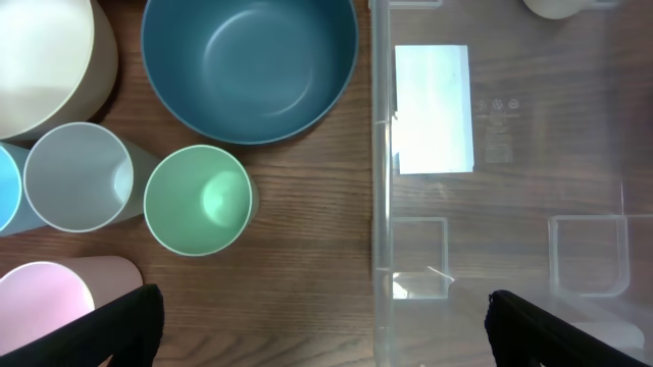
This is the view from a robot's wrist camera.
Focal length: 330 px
The horizontal offset in the image from the tool tip to the pink cup located at (51, 300) is 8.9 inches left.
Along the tool axis, the grey cup located at (81, 175) sits beyond the tool tip by 7.0 inches.
Depth aside, aligning with the blue bowl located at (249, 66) needs a move of 3.0 inches left and 1.4 inches up.
From the fingertips, the distance to the green cup located at (198, 199) comes to 9.4 inches.
Along the tool axis, the blue bowl sits beyond the tool tip by 10.4 inches.
